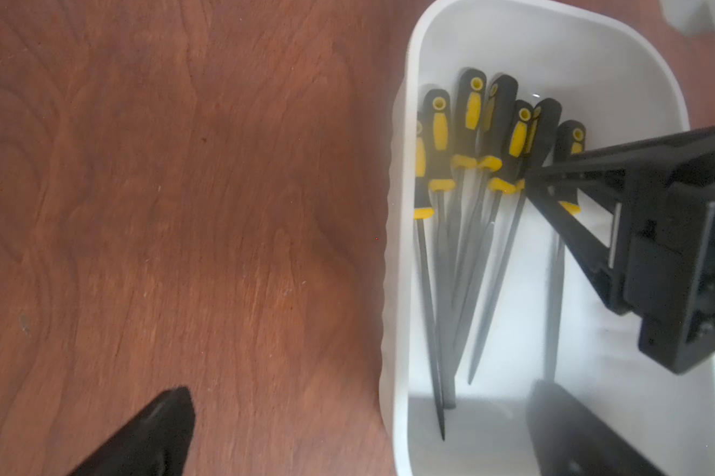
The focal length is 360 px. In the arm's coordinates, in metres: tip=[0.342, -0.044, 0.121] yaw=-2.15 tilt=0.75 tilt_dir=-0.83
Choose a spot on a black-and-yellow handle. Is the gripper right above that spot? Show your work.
Black-and-yellow handle: at (438, 100)
Where the gripper would land: (323, 336)
Error right in the picture ≈ 0.071 m
Error up in the picture ≈ 0.135 m
Picture right, in the arm's axes = (cos(yaw), sin(yaw)) = (cos(-2.15), sin(-2.15)) = (-0.547, -0.837)
Picture up, in the arm's axes = (-sin(yaw), cos(yaw)) = (0.837, -0.547)
Move = error right × picture right + error up × picture up = 0.071 × (-0.547, -0.837) + 0.135 × (0.837, -0.547) = (0.074, -0.133) m
Goal = tip + move = (0.342, -0.044) + (0.074, -0.133) = (0.416, -0.177) m
Length of the move = √(0.074² + (-0.133)²) = 0.152 m
Lined up (within 0.02 m)? 0.152 ≥ 0.02, so no
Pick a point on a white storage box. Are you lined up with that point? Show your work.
White storage box: at (571, 53)
Where the gripper would land: (323, 336)
Error right in the picture ≈ 0.146 m
Error up in the picture ≈ 0.157 m
Picture right, in the arm's axes = (cos(yaw), sin(yaw)) = (cos(-2.15), sin(-2.15)) = (-0.547, -0.837)
Picture up, in the arm's axes = (-sin(yaw), cos(yaw)) = (0.837, -0.547)
Move = error right × picture right + error up × picture up = 0.146 × (-0.547, -0.837) + 0.157 × (0.837, -0.547) = (0.052, -0.208) m
Goal = tip + move = (0.342, -0.044) + (0.052, -0.208) = (0.394, -0.252) m
Length of the move = √(0.052² + (-0.208)²) = 0.214 m
Lined up (within 0.02 m)? 0.214 ≥ 0.02, so no
